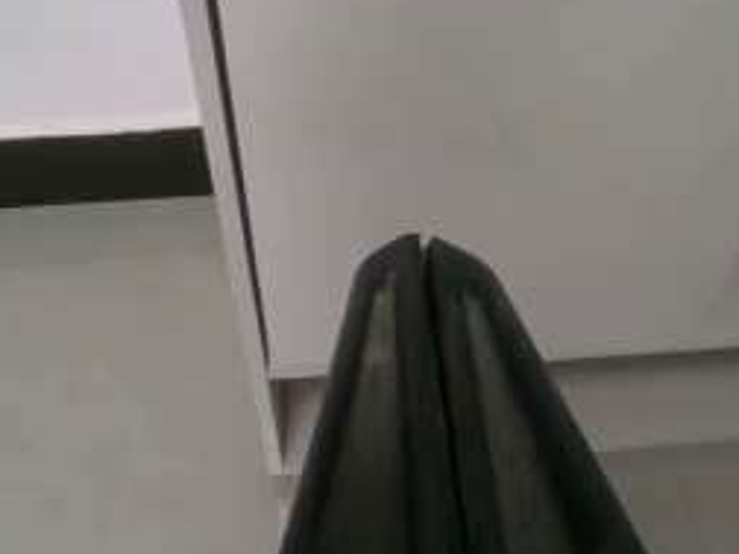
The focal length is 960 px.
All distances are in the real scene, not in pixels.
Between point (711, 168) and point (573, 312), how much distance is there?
88mm

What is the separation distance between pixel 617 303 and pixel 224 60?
201 mm

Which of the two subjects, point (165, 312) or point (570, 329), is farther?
point (165, 312)

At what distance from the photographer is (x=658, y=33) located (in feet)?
0.929

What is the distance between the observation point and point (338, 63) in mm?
278

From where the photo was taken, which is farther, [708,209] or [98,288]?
[98,288]

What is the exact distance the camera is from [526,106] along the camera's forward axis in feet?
0.985

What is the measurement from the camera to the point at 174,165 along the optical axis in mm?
578

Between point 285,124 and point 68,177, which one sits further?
point 68,177

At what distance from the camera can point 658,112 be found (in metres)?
0.309

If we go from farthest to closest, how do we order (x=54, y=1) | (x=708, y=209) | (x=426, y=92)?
(x=54, y=1) → (x=708, y=209) → (x=426, y=92)

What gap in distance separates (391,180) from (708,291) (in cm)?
15.5

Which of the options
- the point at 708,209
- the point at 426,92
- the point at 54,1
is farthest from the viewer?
the point at 54,1

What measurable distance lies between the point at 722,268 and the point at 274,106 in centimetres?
19.8

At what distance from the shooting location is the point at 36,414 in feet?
1.677

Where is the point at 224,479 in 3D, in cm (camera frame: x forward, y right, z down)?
(49.5, -7.8, 10.6)

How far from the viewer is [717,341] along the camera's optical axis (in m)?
0.424

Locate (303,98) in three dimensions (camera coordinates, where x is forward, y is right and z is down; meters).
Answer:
(0.287, -0.021, -0.053)

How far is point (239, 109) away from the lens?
0.287m

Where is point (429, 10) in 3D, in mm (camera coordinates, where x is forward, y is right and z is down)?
(267, 16, -74)

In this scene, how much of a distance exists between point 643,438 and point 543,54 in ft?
0.935

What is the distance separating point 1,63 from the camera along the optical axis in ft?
1.681

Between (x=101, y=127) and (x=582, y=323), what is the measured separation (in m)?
0.306
